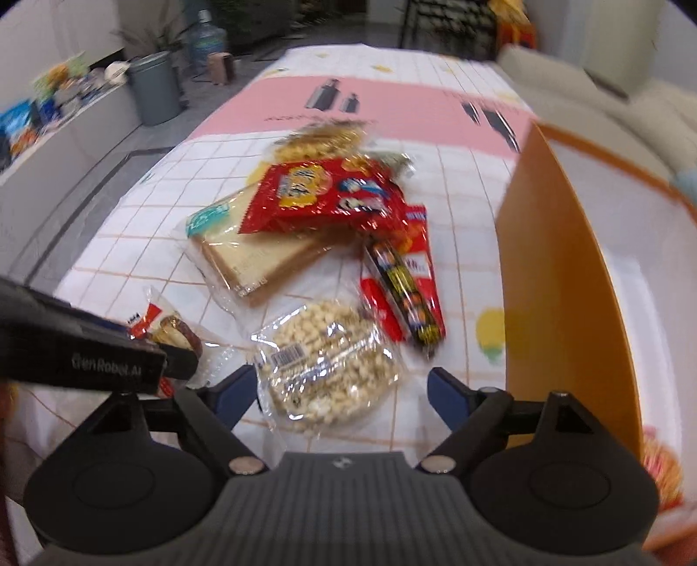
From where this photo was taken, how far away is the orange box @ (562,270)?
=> approximately 6.0 inches
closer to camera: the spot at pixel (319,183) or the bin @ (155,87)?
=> the spot at pixel (319,183)
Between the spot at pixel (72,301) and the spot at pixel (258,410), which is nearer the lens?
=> the spot at pixel (258,410)
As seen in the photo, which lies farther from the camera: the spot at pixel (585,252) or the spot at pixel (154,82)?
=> the spot at pixel (154,82)
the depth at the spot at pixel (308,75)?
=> approximately 23.5 inches
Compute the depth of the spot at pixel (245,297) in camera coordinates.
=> approximately 8.4 inches
